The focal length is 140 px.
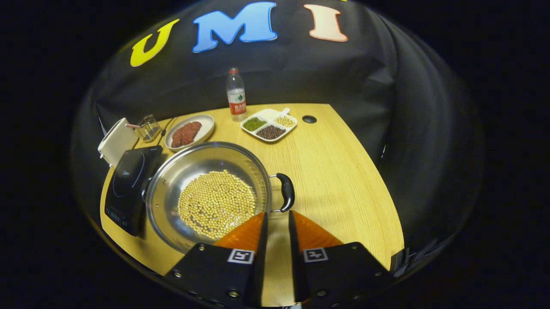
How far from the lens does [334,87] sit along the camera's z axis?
50.7 cm

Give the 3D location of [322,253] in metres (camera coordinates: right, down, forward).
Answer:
(0.028, 0.067, 0.062)

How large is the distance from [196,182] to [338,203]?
0.328 m

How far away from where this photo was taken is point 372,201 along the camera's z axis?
253 millimetres

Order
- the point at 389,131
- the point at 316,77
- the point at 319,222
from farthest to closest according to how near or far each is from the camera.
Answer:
1. the point at 389,131
2. the point at 316,77
3. the point at 319,222

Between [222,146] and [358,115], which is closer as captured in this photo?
[222,146]

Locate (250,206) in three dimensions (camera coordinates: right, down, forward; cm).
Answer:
(-5.0, 10.7, 25.1)

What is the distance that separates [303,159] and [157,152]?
44.2cm

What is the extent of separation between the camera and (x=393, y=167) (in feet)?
1.713

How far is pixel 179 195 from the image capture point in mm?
256

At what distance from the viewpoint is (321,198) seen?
0.272 metres

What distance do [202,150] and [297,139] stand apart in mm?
269

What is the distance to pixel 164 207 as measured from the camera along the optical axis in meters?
0.215

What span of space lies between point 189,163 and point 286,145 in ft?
0.878

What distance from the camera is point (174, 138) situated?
1.314 ft

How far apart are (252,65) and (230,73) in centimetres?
14.8

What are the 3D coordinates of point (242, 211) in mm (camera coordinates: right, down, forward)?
(-65, 118, 245)

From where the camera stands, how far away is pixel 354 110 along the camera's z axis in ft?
1.889

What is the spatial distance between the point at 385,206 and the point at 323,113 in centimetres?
45.1

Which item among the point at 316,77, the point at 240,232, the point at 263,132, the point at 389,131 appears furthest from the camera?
the point at 389,131

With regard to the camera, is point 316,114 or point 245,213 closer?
point 245,213

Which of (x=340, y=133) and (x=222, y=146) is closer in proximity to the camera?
(x=222, y=146)

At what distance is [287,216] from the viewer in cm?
24.6
